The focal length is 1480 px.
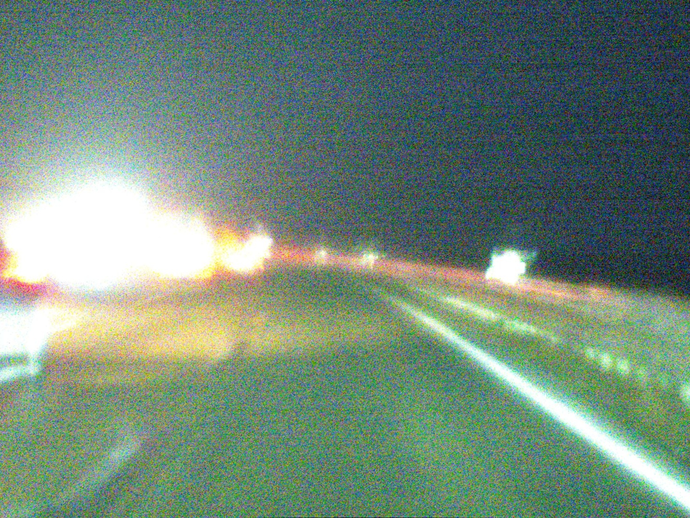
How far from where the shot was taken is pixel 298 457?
10.8 metres

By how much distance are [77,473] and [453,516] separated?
9.41 ft

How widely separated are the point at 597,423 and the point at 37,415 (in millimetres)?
4963

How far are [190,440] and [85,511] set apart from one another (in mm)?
3386

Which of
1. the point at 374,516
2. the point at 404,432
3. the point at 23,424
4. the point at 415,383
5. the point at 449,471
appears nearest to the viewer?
the point at 374,516

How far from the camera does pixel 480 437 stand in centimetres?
1182

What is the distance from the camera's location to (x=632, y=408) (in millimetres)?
14022

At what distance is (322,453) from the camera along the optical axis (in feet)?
36.1

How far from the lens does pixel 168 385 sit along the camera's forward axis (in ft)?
52.7

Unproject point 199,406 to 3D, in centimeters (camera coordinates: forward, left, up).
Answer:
(1408, 138, -139)

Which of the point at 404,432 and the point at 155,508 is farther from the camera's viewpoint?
the point at 404,432

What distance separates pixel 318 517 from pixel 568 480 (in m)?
2.11

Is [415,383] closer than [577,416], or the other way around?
[577,416]

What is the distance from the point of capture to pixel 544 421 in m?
13.2

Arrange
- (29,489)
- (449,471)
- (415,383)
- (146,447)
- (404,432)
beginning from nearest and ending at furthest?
(29,489) < (449,471) < (146,447) < (404,432) < (415,383)

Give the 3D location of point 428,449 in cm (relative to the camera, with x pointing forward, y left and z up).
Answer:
(1117, -63, -143)

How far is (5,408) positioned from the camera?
13518 millimetres

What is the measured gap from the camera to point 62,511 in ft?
28.2

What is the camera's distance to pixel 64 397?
14451 mm

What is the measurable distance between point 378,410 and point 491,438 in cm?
244

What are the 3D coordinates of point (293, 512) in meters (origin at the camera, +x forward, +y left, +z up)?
(8.61, 0.30, -1.46)

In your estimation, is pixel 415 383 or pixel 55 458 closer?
pixel 55 458

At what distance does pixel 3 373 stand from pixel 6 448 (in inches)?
69.9
